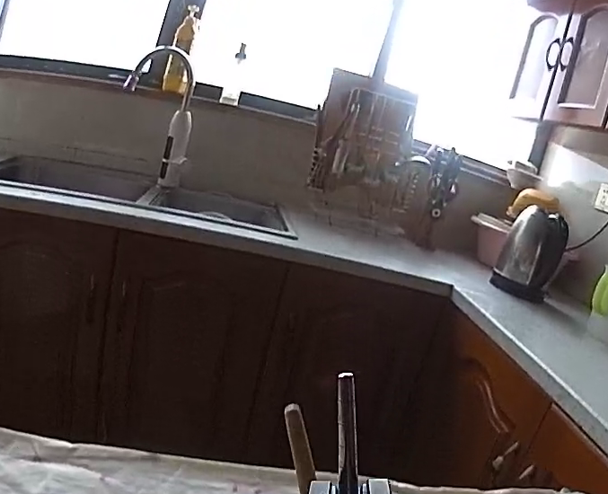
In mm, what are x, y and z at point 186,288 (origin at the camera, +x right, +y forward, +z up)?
(-240, 1117, -81)

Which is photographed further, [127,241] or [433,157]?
[433,157]

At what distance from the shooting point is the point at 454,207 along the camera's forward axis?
1639mm

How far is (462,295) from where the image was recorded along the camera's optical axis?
111.8cm

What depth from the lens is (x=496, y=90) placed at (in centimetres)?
175.9

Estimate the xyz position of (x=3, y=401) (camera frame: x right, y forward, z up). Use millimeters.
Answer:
(-702, 1112, -321)

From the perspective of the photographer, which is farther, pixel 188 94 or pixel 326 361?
pixel 188 94

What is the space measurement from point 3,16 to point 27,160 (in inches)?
24.62

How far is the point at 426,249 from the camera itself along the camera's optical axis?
1.524 meters

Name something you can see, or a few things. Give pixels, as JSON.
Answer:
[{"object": "wooden stick", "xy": [298, 447]}, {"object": "thin metal utensil handle", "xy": [347, 430]}]

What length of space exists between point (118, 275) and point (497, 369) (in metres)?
0.756

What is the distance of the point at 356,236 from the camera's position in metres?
1.408

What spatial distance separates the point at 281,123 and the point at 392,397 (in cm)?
84.1

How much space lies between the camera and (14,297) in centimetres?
106.7

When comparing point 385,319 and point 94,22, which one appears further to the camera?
point 94,22

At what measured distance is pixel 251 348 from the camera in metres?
1.169

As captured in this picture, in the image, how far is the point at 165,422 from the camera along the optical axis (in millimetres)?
1186

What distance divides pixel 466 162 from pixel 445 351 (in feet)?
2.875
